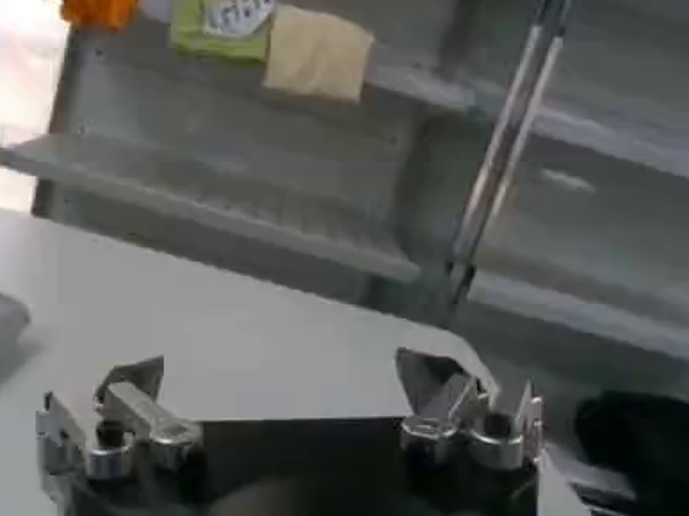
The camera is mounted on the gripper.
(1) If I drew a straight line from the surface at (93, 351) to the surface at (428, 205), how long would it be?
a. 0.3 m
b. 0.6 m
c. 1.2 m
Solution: c. 1.2 m
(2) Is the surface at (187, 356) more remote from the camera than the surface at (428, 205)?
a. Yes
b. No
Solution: b. No
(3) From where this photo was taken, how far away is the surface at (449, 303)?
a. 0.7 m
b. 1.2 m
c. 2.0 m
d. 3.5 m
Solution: b. 1.2 m
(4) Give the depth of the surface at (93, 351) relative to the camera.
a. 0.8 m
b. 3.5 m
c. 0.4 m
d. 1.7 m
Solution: c. 0.4 m
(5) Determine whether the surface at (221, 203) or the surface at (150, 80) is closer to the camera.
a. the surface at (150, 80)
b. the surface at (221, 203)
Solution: b. the surface at (221, 203)
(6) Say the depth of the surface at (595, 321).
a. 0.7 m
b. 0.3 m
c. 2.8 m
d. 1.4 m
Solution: d. 1.4 m
